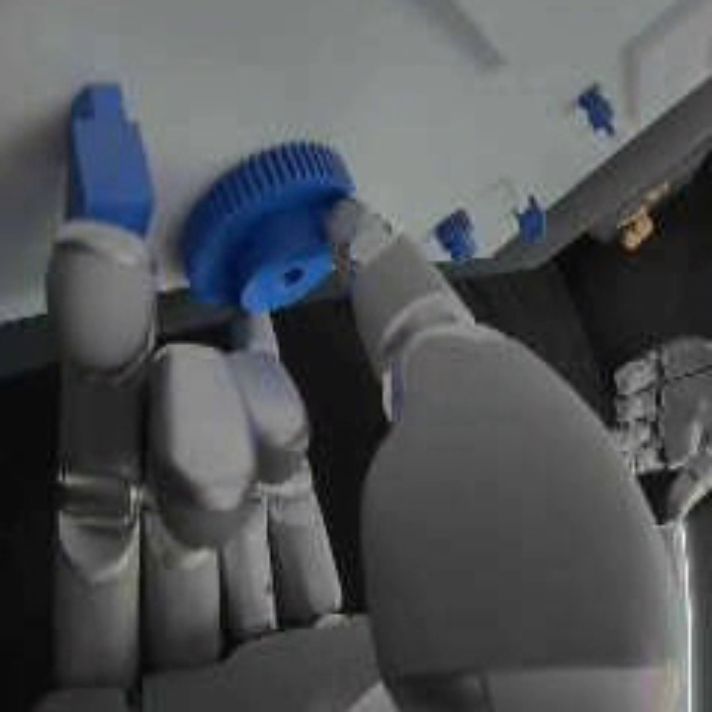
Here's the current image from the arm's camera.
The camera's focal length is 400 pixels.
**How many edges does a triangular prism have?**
Nine edges

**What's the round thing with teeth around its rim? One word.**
Gear

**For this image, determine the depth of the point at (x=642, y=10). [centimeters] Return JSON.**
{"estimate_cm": 11.6}

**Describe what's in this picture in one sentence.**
A grey robotic hand reaches toward blue plastic parts on a pale surface, with a second robotic hand partly visible at the right edge.

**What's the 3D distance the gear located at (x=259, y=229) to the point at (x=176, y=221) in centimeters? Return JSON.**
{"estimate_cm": 2.5}

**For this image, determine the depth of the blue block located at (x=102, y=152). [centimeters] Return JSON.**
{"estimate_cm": 5.5}

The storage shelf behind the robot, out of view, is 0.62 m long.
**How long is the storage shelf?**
0.62 m

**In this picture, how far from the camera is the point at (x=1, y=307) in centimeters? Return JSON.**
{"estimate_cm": 8.7}

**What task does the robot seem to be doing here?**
Handling plastic parts

